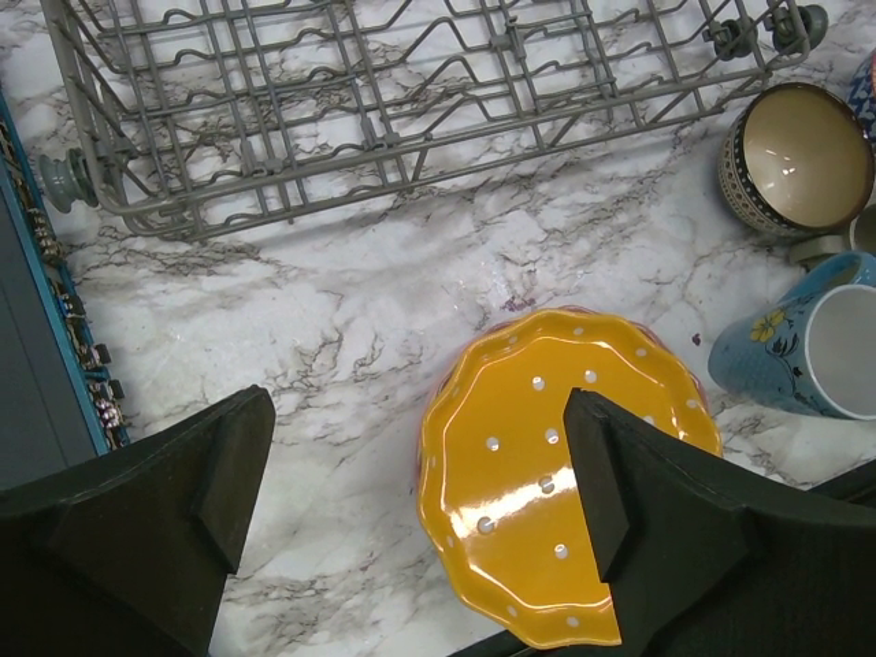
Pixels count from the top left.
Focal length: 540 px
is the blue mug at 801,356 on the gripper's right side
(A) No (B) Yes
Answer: (B) Yes
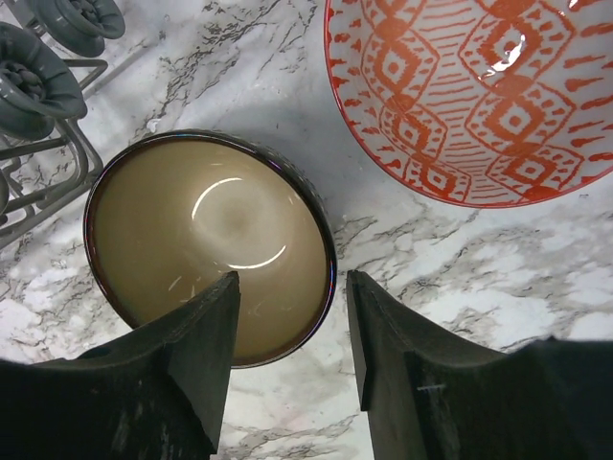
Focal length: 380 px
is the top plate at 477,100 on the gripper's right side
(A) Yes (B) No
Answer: (A) Yes
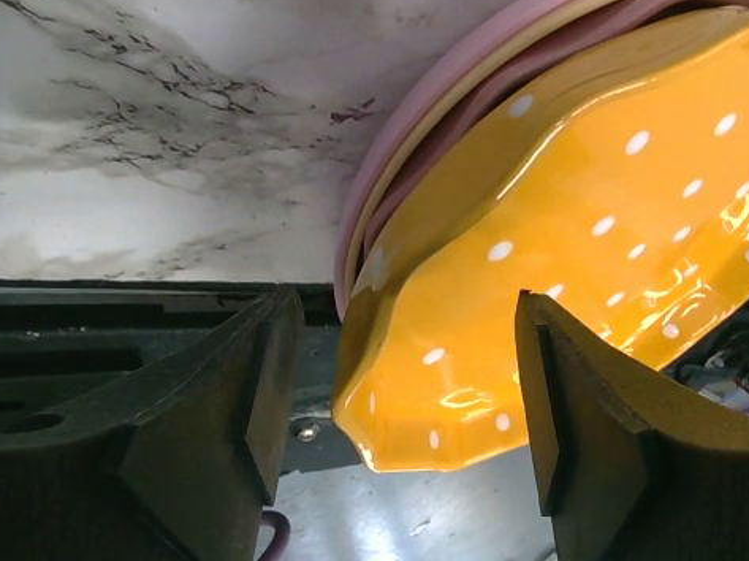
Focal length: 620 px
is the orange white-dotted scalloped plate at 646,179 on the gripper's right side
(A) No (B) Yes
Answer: (B) Yes
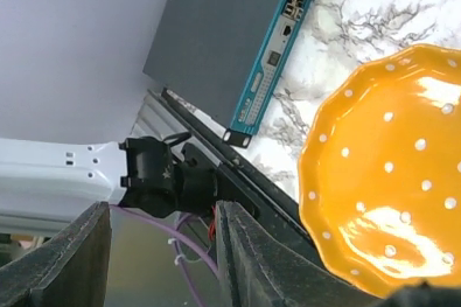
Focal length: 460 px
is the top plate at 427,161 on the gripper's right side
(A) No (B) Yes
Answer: (B) Yes
